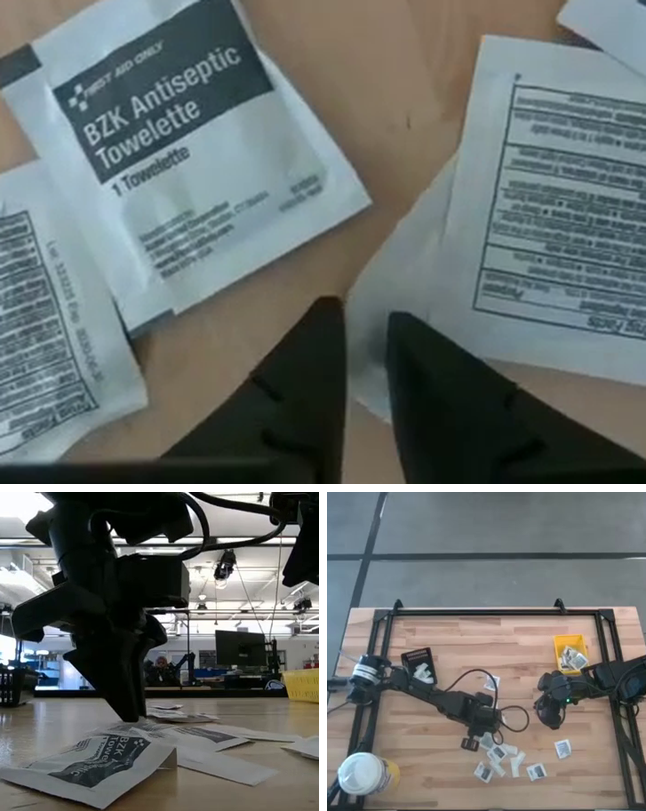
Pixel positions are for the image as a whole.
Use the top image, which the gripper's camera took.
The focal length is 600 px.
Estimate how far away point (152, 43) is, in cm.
10.2
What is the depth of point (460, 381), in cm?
7.7
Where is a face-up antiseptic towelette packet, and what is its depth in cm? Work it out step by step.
Pixel: (180, 128)
Opposite edges: (68, 195), (281, 76)
Size in the image = √((281 - 68)² + (195 - 76)²) = 244 px
Real size ≈ 4.2 cm
Distance from the camera = focal length × real size / size in the image = 600 × 4.2 / 244 = 10.3 cm
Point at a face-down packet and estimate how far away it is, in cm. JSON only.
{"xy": [585, 218], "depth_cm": 10.1}
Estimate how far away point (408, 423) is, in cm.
8.7
